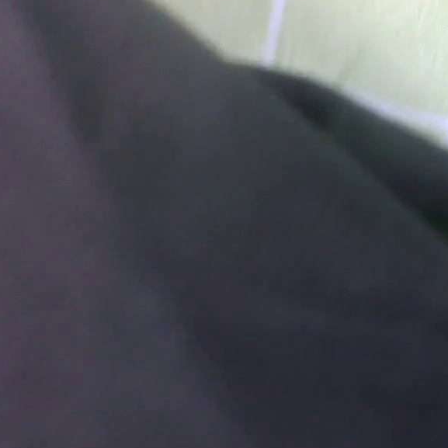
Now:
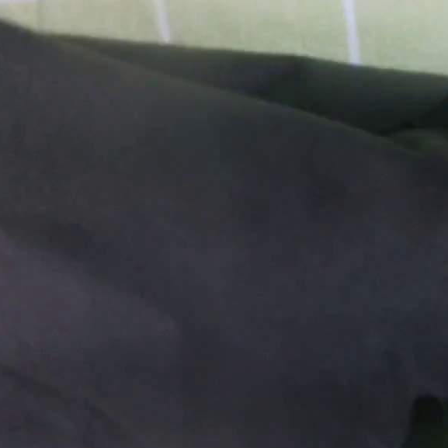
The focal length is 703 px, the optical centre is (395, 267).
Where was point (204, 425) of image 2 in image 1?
out of view
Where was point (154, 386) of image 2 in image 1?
out of view
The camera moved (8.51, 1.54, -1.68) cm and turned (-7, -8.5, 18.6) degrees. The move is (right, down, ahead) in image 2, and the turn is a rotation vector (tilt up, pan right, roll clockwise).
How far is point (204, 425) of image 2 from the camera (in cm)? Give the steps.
Same point in image 1: out of view, so can't triangulate
Estimated depth ≈ 18.9 cm
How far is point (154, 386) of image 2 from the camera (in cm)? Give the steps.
Same point in image 1: out of view, so can't triangulate
Estimated depth ≈ 18.6 cm
